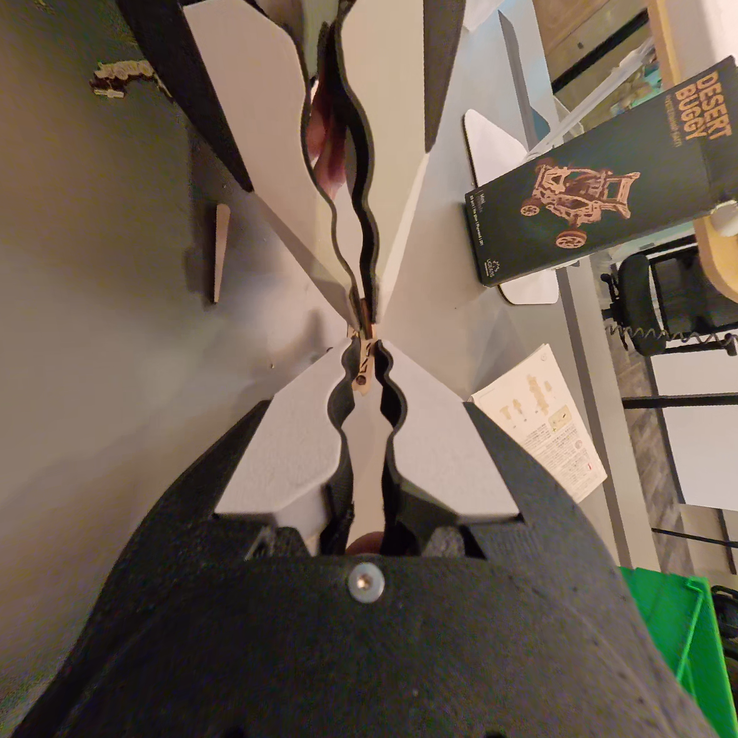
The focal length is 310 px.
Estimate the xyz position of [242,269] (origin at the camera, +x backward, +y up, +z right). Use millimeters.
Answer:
(-165, 53, -67)

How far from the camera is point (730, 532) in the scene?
11.972 ft

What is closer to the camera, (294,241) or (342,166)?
(294,241)

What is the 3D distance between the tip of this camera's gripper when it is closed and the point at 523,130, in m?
0.502

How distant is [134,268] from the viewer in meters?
0.135

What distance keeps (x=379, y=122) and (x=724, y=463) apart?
505.2 cm

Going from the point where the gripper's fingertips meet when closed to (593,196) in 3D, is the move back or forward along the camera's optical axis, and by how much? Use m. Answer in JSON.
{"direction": "forward", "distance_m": 0.094}

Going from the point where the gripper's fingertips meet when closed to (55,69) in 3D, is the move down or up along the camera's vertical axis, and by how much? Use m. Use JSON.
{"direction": "up", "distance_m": 0.109}

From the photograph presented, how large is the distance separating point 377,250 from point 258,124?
0.051 m

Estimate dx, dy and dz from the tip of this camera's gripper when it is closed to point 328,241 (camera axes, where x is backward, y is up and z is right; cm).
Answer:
(4.4, 3.0, -1.5)

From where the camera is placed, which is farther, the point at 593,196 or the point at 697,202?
the point at 593,196

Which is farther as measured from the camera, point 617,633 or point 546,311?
point 546,311

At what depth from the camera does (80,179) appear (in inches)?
5.03

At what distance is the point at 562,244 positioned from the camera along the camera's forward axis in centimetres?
26.2

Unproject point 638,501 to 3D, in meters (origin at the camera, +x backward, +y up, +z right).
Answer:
(-0.536, -0.229, 0.466)

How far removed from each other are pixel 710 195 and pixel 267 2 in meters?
0.286

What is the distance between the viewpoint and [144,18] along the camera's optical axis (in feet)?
0.249

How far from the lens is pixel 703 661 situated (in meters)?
0.289

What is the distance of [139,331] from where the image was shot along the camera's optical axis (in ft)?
0.437

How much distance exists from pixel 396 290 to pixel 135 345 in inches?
6.62

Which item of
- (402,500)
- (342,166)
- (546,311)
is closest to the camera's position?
(402,500)

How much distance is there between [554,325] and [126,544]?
478mm

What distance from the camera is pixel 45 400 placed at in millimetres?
112

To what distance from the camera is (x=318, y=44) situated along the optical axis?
110 mm

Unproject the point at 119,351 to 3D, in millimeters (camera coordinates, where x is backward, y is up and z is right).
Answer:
(-128, 7, -103)

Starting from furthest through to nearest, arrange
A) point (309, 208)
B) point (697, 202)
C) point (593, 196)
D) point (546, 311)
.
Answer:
1. point (546, 311)
2. point (593, 196)
3. point (697, 202)
4. point (309, 208)

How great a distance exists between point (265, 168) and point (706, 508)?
578.6 centimetres
